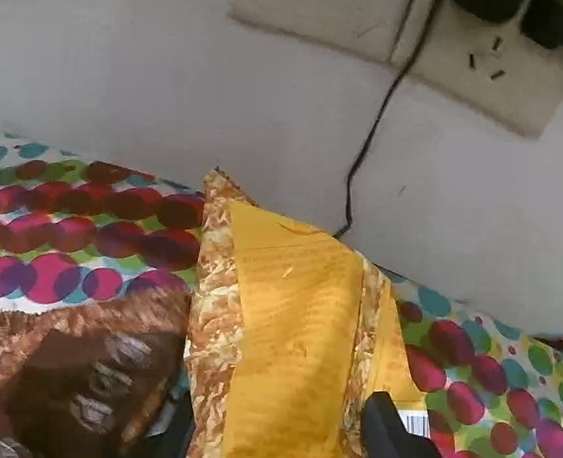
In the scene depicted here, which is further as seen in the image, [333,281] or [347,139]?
[347,139]

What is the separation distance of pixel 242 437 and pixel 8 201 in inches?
8.97

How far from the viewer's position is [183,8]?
196 millimetres

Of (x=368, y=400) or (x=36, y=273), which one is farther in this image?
(x=36, y=273)

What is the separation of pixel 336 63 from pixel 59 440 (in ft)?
0.65

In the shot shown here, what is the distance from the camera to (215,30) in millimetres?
199

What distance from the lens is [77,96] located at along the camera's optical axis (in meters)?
0.25

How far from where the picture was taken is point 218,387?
85 millimetres

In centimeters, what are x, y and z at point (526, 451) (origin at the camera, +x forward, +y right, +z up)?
(15.9, 13.3, -11.2)

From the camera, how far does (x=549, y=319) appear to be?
0.746ft

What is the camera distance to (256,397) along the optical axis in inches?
3.39

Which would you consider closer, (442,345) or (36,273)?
(36,273)

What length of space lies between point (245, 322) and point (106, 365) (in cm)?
4.7

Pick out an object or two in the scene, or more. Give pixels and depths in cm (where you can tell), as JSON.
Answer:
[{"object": "yellow snack bag", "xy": [288, 354]}, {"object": "brown snack bag", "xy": [60, 379], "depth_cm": 9.5}]

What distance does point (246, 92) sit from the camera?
21.5 cm

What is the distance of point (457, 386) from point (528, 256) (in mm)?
93

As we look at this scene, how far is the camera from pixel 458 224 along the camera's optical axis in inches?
8.59

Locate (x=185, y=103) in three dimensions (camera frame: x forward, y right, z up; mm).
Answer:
(230, -57, 77)
